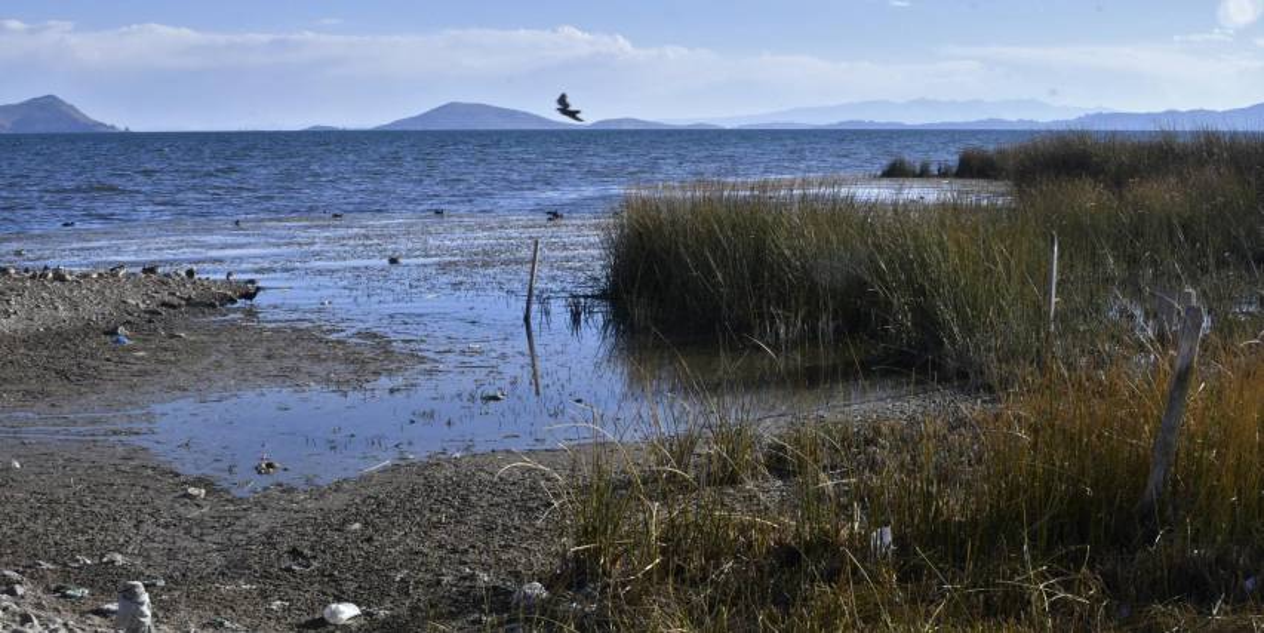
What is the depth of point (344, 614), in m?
5.25
